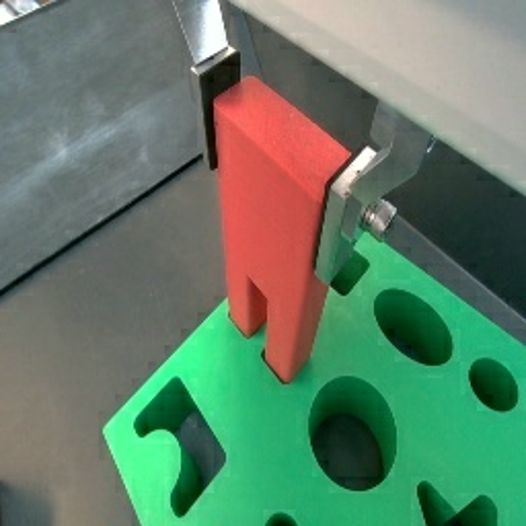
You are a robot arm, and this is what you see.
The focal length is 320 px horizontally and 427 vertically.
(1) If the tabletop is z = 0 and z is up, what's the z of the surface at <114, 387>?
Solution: 0.0 inches
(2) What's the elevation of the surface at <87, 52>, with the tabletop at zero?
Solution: 4.1 inches
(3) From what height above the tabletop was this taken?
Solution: 10.1 inches
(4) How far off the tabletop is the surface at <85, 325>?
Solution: 0.0 inches
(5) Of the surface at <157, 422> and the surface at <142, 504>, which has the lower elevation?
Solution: The surface at <157, 422>
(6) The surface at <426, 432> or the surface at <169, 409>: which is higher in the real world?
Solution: The surface at <426, 432>
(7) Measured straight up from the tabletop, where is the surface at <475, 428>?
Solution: 2.0 inches
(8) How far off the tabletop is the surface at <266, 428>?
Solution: 2.0 inches
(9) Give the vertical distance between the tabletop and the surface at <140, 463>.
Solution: 2.0 inches
